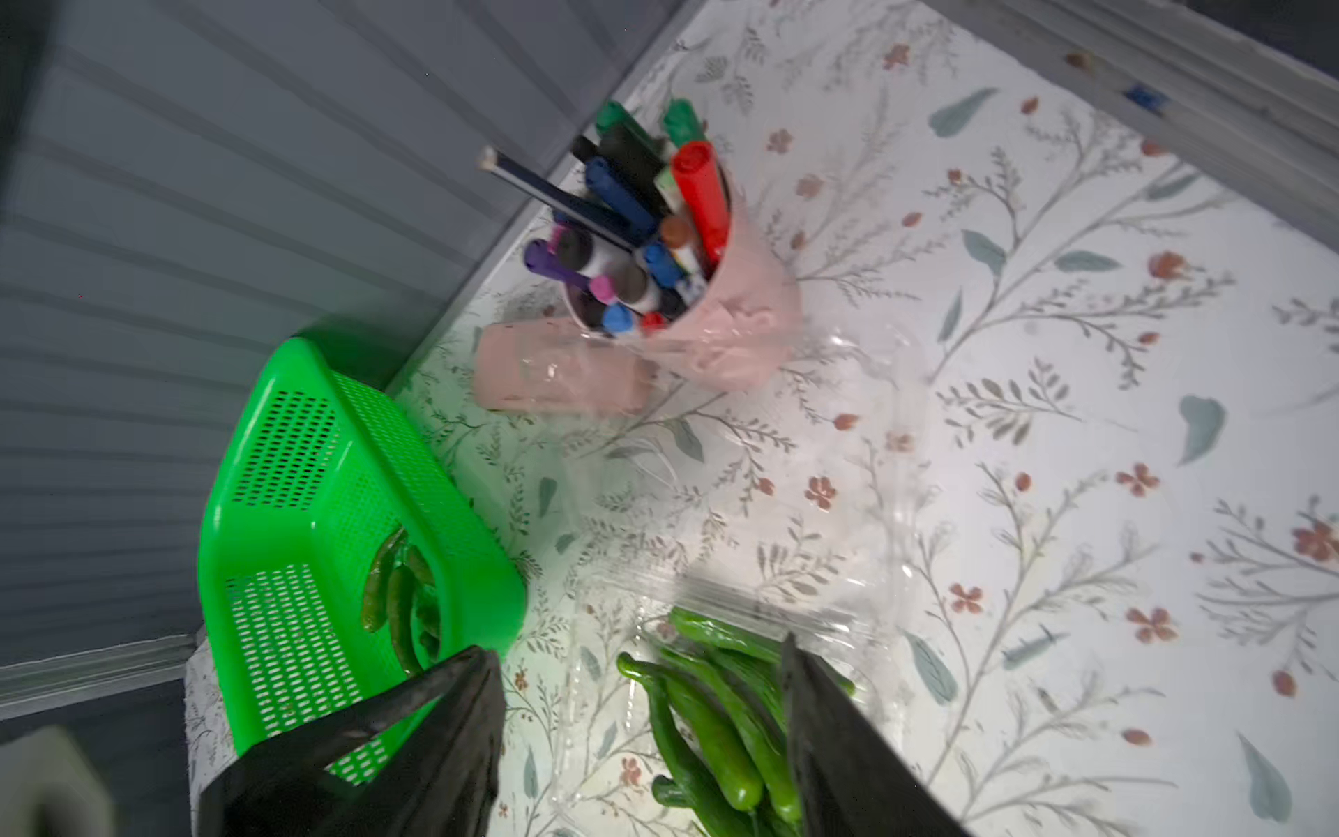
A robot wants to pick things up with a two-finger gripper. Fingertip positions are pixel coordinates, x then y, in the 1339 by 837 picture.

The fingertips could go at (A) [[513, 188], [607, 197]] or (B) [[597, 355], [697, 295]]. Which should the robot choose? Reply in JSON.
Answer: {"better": "A", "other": "finger_hits_object"}

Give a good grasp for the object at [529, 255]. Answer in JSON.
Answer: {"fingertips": [[539, 229], [566, 171]]}

